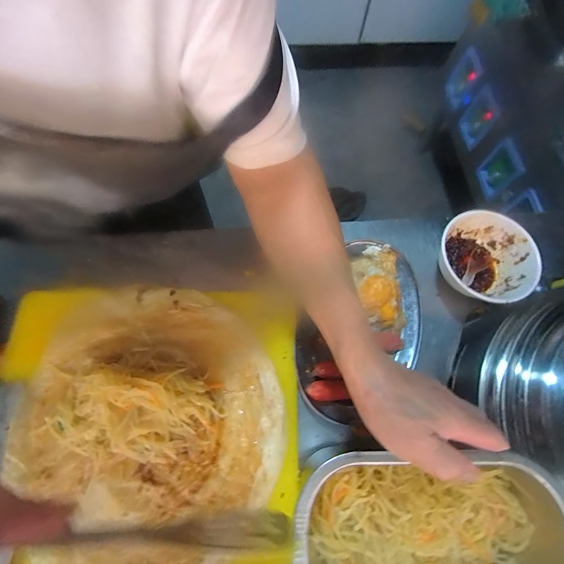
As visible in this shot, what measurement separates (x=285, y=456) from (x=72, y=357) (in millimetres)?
278

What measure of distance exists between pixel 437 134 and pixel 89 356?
1528 mm

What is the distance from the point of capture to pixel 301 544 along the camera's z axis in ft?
0.74

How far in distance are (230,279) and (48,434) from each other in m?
0.27

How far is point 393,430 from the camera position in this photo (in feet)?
0.77

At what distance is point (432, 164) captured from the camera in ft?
4.55

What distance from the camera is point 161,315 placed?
381mm

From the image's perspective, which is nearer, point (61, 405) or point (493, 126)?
point (61, 405)

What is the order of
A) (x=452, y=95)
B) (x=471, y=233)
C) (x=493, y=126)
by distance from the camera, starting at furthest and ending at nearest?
(x=452, y=95)
(x=493, y=126)
(x=471, y=233)

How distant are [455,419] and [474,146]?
40.28 inches

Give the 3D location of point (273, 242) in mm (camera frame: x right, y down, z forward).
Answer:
(-8, -38, 294)

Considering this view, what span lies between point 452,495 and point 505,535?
0.06 m

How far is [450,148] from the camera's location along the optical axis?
1259mm

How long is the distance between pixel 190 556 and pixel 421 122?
5.490ft

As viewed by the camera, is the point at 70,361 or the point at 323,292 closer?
the point at 323,292

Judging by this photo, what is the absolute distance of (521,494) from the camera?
0.27 m

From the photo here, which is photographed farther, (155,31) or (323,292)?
(323,292)

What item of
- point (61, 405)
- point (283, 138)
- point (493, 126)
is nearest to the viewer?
point (283, 138)

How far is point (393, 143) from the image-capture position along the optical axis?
152.3 centimetres

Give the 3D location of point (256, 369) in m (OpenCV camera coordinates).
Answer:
(-0.032, 0.108, 0.369)

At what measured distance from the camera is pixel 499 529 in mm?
288

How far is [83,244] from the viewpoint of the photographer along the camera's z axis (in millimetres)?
433

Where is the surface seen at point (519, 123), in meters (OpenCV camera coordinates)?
(0.684, -0.457, 0.863)
